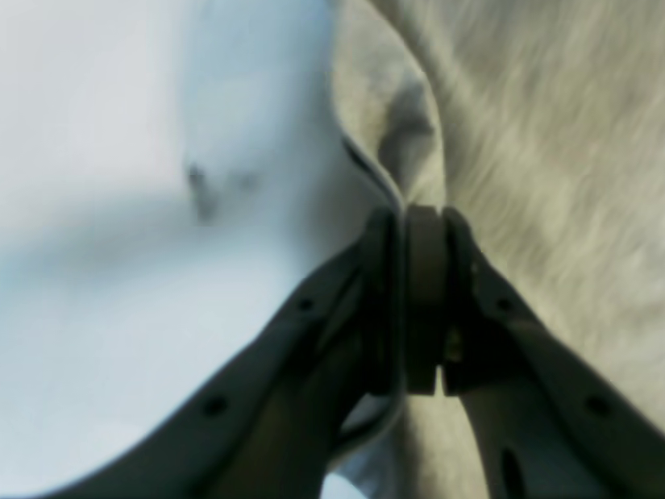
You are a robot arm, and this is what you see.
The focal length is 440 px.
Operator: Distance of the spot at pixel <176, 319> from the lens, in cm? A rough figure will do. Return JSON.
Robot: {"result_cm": 13}
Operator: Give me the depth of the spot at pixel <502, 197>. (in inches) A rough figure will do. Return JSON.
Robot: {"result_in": 6}
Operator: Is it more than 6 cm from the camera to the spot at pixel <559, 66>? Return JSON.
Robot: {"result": true}
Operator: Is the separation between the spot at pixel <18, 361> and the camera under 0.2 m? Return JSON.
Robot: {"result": true}
